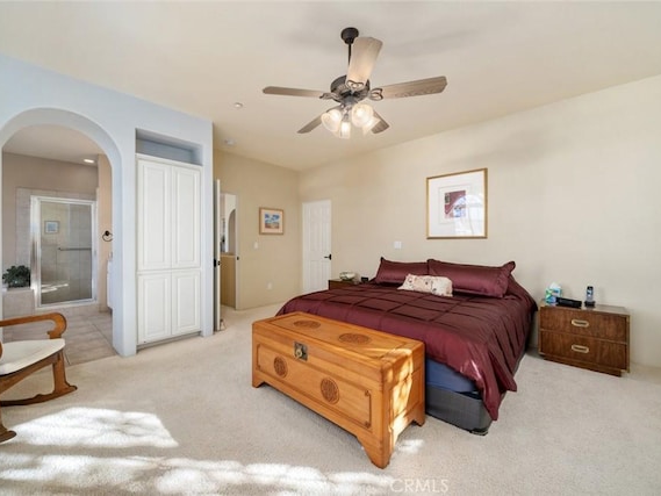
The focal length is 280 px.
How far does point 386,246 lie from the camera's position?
4.62 metres

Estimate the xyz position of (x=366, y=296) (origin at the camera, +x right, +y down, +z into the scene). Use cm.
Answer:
(37, 51, 294)

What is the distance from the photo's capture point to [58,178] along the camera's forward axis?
4.77 m

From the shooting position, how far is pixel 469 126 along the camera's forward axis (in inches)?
149

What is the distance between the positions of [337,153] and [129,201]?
3264 mm

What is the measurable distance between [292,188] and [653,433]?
5.54 metres

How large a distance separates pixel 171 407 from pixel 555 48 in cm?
411

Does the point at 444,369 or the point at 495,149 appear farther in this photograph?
the point at 495,149

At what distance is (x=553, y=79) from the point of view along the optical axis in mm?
2765

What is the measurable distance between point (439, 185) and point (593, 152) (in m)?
1.56

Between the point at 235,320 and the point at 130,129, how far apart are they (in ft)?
9.51

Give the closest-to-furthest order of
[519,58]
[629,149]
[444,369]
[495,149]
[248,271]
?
1. [444,369]
2. [519,58]
3. [629,149]
4. [495,149]
5. [248,271]

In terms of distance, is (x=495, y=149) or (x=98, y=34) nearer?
(x=98, y=34)

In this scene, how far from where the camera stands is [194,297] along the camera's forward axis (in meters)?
3.50

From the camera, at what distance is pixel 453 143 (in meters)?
3.92

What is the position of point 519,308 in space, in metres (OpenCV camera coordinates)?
(1.87, 0.60, 2.85)

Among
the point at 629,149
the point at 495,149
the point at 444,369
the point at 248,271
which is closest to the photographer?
the point at 444,369

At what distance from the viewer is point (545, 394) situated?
230 centimetres

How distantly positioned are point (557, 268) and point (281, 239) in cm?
439

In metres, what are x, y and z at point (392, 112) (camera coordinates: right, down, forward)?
(0.73, -1.64, 3.39)

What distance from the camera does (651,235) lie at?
9.13 feet

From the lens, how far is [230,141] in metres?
4.26
